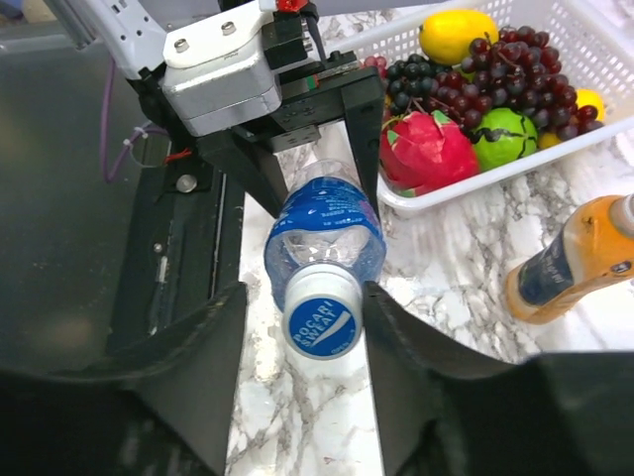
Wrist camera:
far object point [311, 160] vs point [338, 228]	Point [311, 160]
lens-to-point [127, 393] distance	2.2 inches
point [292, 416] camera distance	16.4 inches
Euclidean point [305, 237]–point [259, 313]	12.5 inches
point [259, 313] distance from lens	18.5 inches
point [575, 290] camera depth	12.8 inches
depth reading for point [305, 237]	6.8 inches
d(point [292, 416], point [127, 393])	15.6 inches
